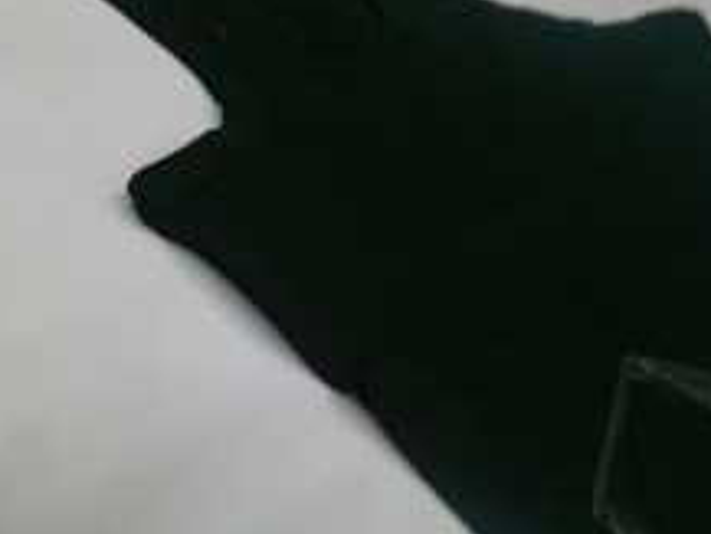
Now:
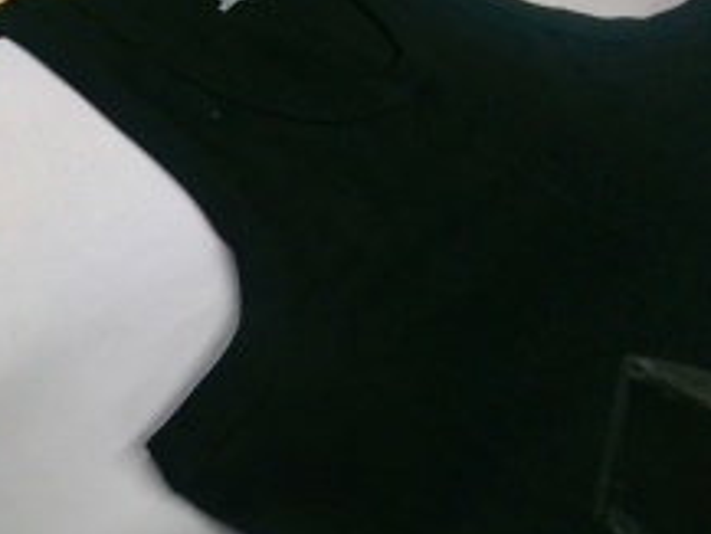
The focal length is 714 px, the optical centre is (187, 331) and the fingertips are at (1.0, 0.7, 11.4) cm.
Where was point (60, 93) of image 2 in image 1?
[107, 10]
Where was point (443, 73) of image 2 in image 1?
[417, 34]
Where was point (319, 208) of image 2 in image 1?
[298, 91]
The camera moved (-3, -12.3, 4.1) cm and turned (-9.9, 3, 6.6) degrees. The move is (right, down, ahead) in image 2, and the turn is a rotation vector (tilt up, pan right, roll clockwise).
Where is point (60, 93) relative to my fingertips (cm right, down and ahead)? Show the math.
Same point in image 1: (107, 10)
Lens distortion: small
Without the rotation = (107, 10) rotated by (9.9, -3, -6.6) degrees = (11, -141)
Disparity in y = -141 - 93 = -234 px
Pixels from centre = -141 - 331 = -472 px
Depth = (focal length · move down - pixels from centre · move ahead) / disparity = (714 · (-12.3) - (-472) · 4.1) / (-234) = (-8782.2 - (-1935.2)) / (-234) = -6847 / (-234) = 29.3 cm
Right of the camera = (x - centre x) · depth / focal length = (60 - 187) · 29.3 / 714 = -5.2 cm
Down from the camera = (y - centre y) · depth / focal length = (93 - 331) · 29.3 / 714 = -9.8 cm
Offset = (right, down, depth) - fingertips = (-5.2, -9.8, 29.3) - (1.0, 0.7, 11.4) = (-6.2, -10.5, 17.9) cm
Would the fingertips close on that exact spot? no
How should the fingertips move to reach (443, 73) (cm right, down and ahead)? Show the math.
Same point in image 1: (417, 34)
Lens distortion: small
Without the rotation = (417, 34) rotated by (9.9, -3, -6.6) degrees = (351, -143)
Disparity in y = -143 - 73 = -216 px
Pixels from centre = -143 - 331 = -474 px
Depth = (focal length · move down - pixels from centre · move ahead) / disparity = (714 · (-12.3) - (-474) · 4.1) / (-216) = (-8782.2 - (-1943.4)) / (-216) = -6838.8 / (-216) = 31.7 cm
Right of the camera = (x - centre x) · depth / focal length = (443 - 187) · 31.7 / 714 = 11.4 cm
Down from the camera = (y - centre y) · depth / focal length = (73 - 331) · 31.7 / 714 = -11.5 cm
Offset = (right, down, depth) - fingertips = (11.4, -11.5, 31.7) - (1.0, 0.7, 11.4) = (10.4, -12.2, 20.3) cm
Would the fingertips close on that exact spot? no
